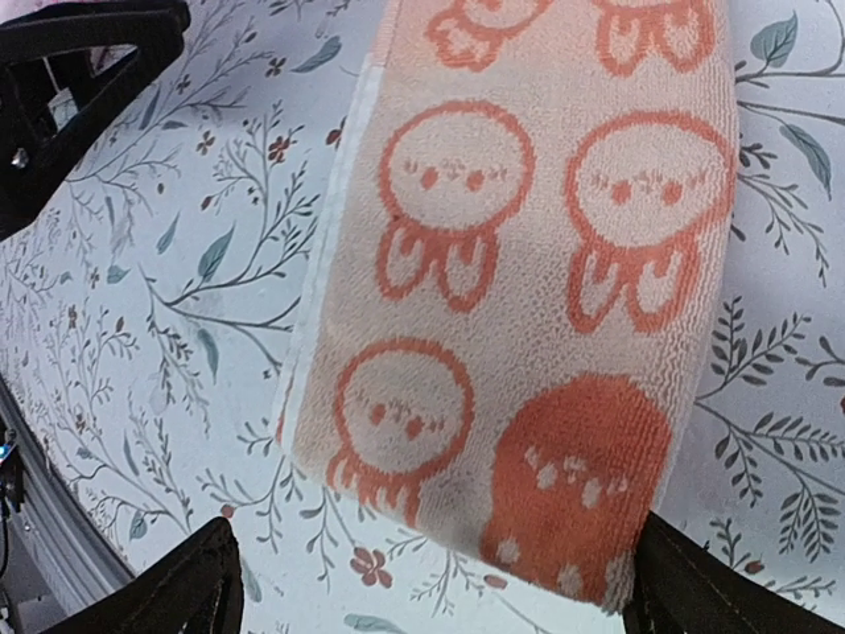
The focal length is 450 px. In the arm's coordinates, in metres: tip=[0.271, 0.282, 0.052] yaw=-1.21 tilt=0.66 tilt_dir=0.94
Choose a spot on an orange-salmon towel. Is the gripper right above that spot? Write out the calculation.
Orange-salmon towel: at (511, 284)
Spot straight below the gripper: (468, 507)
Gap right in the picture ≈ 0.013 m
Gap up in the picture ≈ 0.062 m
Picture right, in the arm's axes = (cos(yaw), sin(yaw)) = (cos(-1.21), sin(-1.21)) = (0.353, -0.936)
Picture up, in the arm's axes = (-sin(yaw), cos(yaw)) = (0.936, 0.353)
Move = gap right · picture right + gap up · picture up = 0.013 · (0.353, -0.936) + 0.062 · (0.936, 0.353) = (0.063, 0.010) m
Target = tip + move = (0.271, 0.282) + (0.063, 0.010) = (0.334, 0.292) m
Length of the move = √(0.063² + 0.010²) = 0.064 m
Lined up (within 0.02 m)? 0.064 ≥ 0.02, so no
